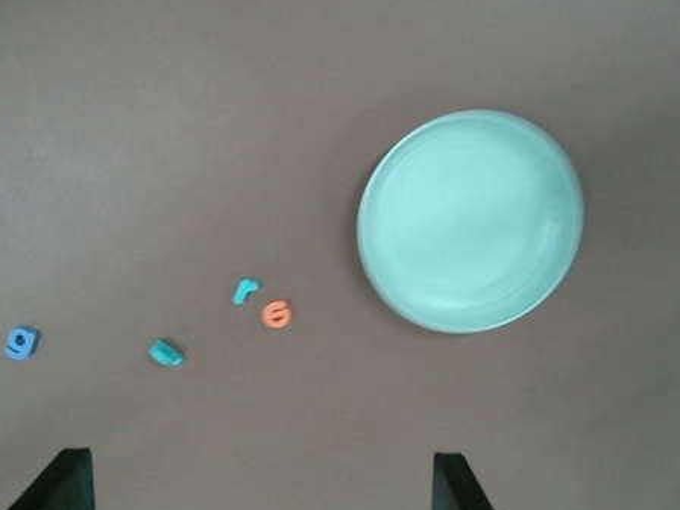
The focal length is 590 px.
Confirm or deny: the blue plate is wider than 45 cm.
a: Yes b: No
b
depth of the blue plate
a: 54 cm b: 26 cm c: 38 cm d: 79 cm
a
